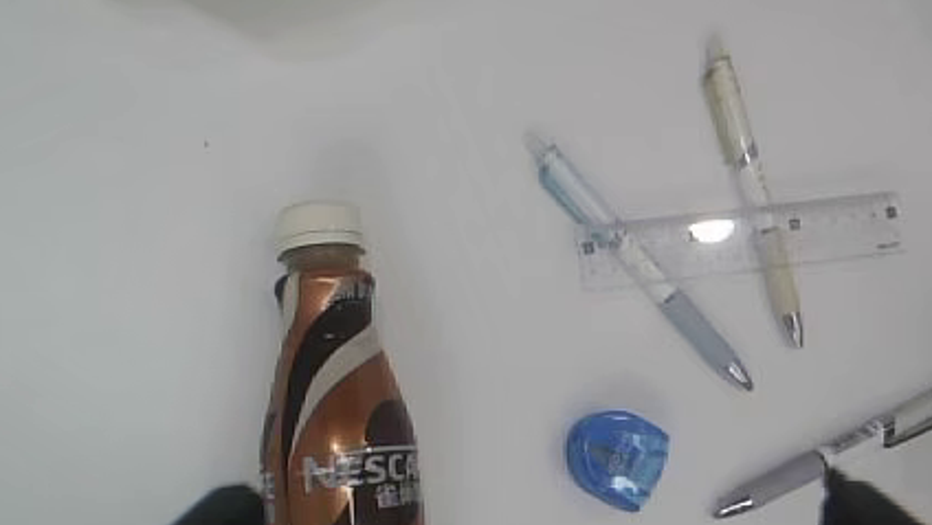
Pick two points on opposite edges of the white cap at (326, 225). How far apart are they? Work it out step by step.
True size ≈ 3.1 cm
Edge pixels: (276, 231), (359, 222)
Size in the image = √((359 − 276)² + (231 − 222)²) = 83 px
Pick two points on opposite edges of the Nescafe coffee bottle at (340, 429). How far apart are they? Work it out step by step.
True size ≈ 5.1 cm
Edge pixels: (265, 435), (409, 425)
Size in the image = √((409 − 265)² + (435 − 425)²) = 144 px
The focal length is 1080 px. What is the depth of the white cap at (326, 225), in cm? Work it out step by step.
Distance from the camera = focal length × true size / size in the image = 1080 × 3.1 / 83 = 40.3 cm
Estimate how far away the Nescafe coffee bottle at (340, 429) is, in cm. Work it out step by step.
Distance from the camera = focal length × true size / size in the image = 1080 × 5.1 / 144 = 38.2 cm
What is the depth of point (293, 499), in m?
0.38
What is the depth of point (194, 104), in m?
0.44
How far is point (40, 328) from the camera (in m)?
0.41
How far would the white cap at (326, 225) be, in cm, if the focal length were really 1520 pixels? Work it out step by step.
Distance from the camera = focal length × true size / size in the image = 1520 × 3.1 / 83 = 56.8 cm
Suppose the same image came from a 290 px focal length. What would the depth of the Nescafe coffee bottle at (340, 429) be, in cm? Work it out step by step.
Distance from the camera = focal length × true size / size in the image = 290 × 5.1 / 144 = 10.3 cm
